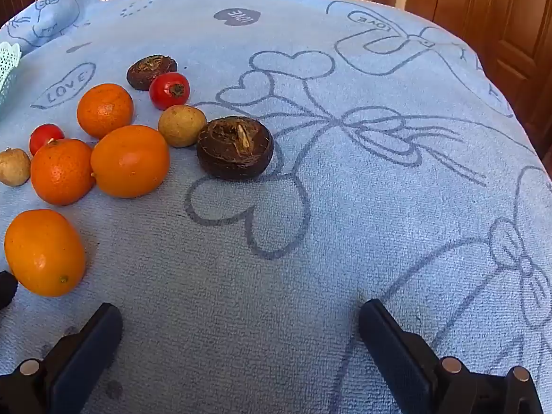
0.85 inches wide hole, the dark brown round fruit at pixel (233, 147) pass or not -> No.
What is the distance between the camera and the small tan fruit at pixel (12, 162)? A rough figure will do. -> About 6 inches.
